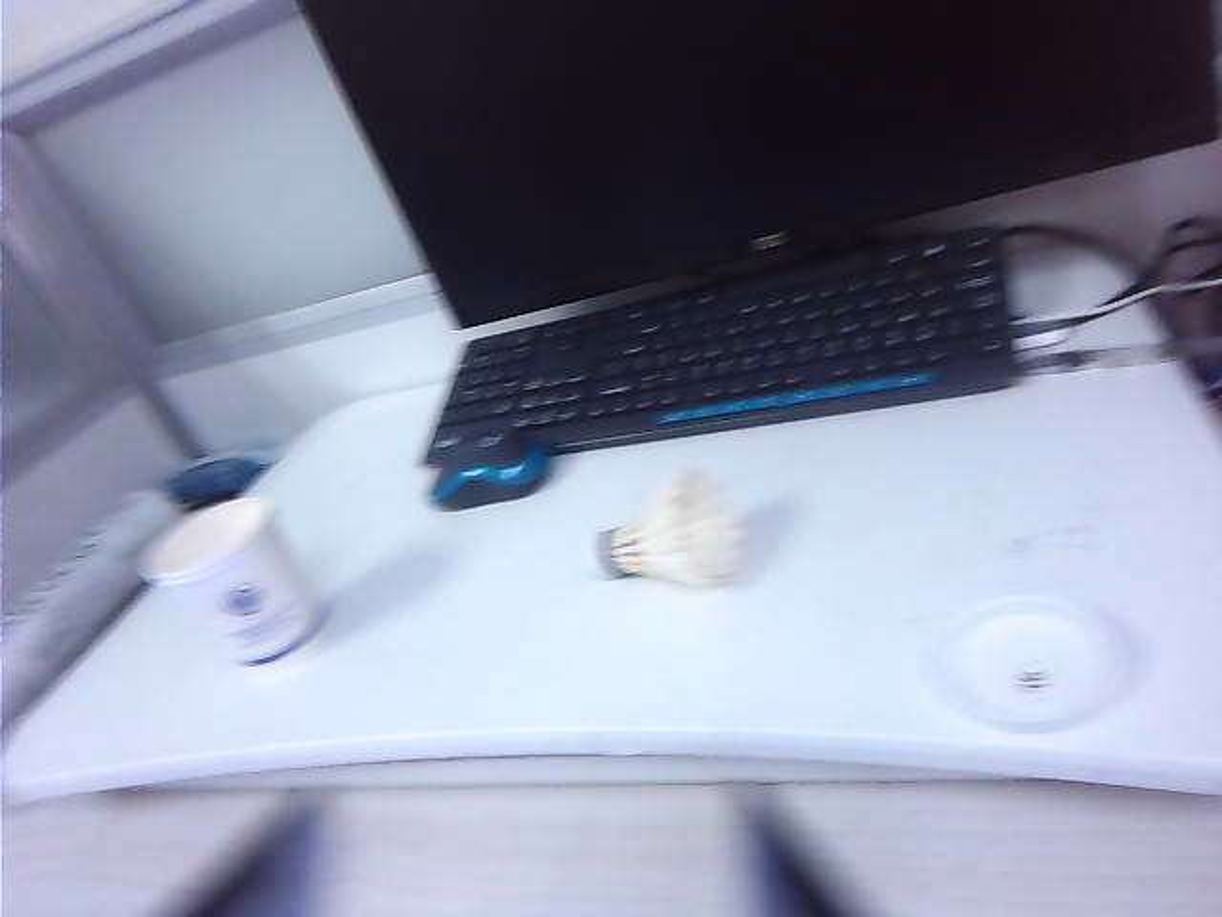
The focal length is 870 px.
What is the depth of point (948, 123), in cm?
53.8
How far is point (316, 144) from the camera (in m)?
0.788
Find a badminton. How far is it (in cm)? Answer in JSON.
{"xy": [673, 533], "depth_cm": 45.1}
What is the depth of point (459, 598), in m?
0.531
